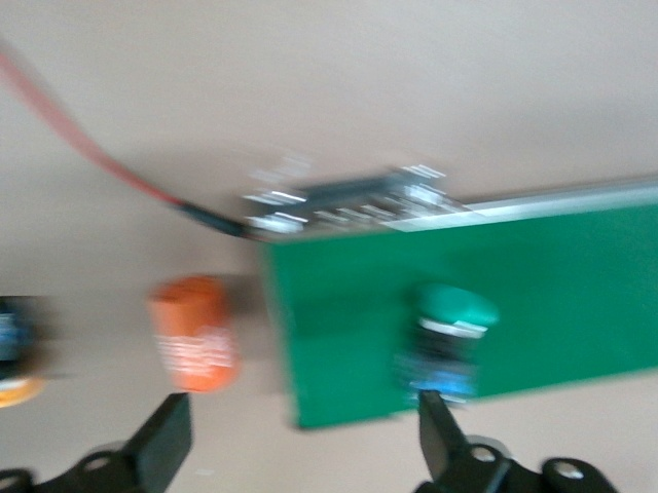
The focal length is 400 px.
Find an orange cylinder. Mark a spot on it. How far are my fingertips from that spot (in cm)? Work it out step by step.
Where the fingertips would meet: at (307, 401), depth ≈ 16.4 cm
Orange cylinder: at (188, 307), depth ≈ 27.9 cm
Ahead = object depth - fingertip depth = 27.9 - 16.4 = 11.5 cm
Right of the fingertips ≈ -9.0 cm
Down from the fingertips ≈ -2.2 cm
Total distance = √(ahead² + right² + down²) = √(11.5² + (-9.0)² + (-2.2)²) = 14.8 cm
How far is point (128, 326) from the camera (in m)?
0.324
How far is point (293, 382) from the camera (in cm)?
28.3
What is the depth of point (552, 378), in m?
0.303
